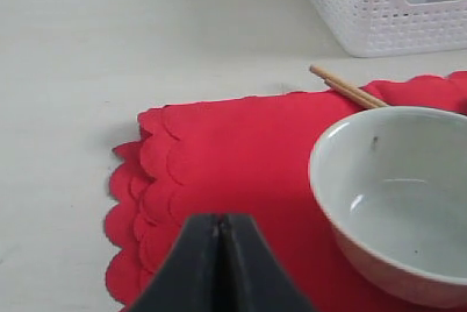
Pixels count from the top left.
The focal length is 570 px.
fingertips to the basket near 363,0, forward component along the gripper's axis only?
roughly 366 millimeters

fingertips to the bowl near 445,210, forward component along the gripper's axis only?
roughly 202 millimeters

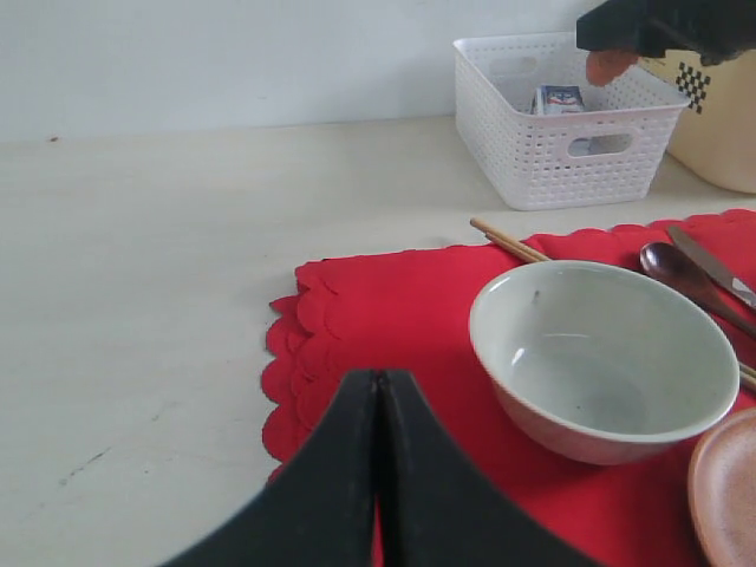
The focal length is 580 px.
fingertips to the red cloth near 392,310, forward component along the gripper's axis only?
roughly 252 millimeters

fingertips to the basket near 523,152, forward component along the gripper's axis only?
roughly 367 millimeters

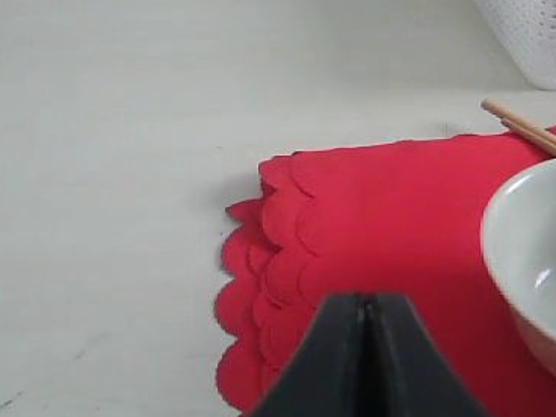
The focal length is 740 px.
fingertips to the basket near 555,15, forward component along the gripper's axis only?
roughly 366 millimeters

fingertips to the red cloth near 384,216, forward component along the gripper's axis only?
roughly 252 millimeters

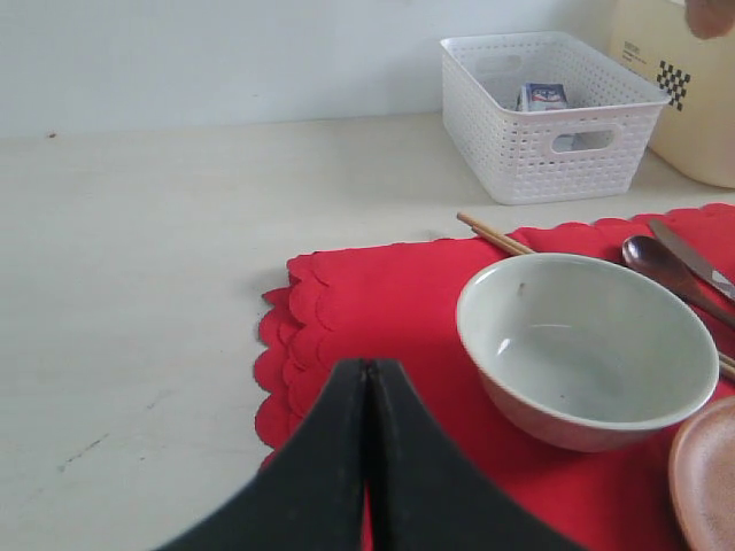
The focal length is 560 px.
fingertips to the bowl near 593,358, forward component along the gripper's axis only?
roughly 200 millimeters

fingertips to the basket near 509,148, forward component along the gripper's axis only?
roughly 366 millimeters

